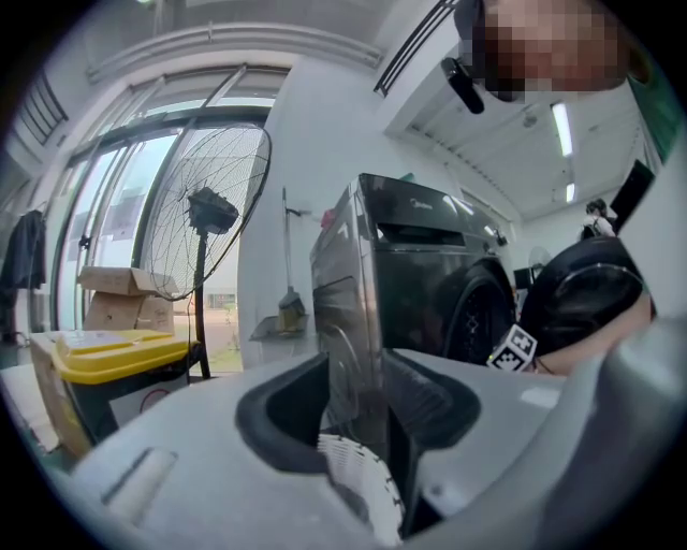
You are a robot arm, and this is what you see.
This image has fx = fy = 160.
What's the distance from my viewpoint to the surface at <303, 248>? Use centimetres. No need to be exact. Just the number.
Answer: 94
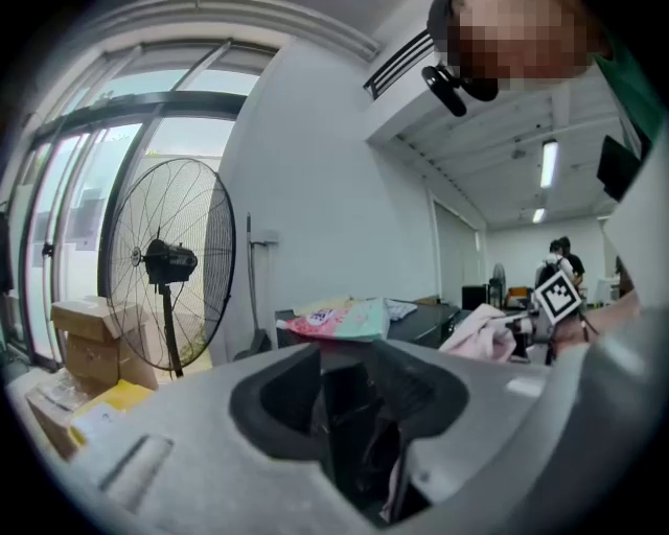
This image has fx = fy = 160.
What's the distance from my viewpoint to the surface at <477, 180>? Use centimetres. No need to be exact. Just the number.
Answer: 212
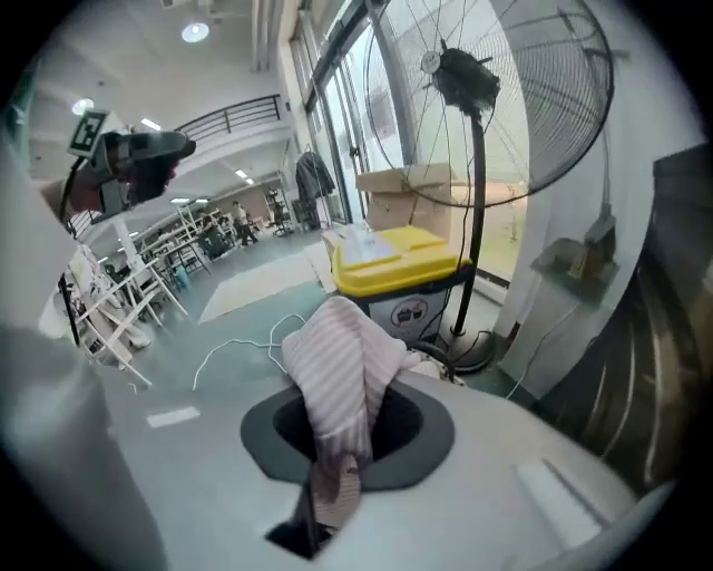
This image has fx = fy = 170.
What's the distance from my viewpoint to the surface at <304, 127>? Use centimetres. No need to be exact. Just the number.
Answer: 273
